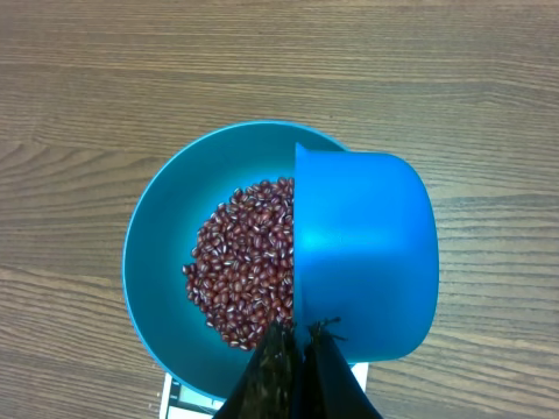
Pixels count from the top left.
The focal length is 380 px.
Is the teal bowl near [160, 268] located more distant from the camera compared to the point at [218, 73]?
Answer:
No.
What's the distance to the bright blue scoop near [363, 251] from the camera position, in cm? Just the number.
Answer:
8.7
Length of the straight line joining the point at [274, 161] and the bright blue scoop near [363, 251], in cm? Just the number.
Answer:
19.8
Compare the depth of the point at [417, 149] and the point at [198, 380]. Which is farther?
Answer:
point at [417, 149]
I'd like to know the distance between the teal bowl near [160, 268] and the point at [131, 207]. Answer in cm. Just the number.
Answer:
11.7
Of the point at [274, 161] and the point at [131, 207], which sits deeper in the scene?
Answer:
point at [131, 207]
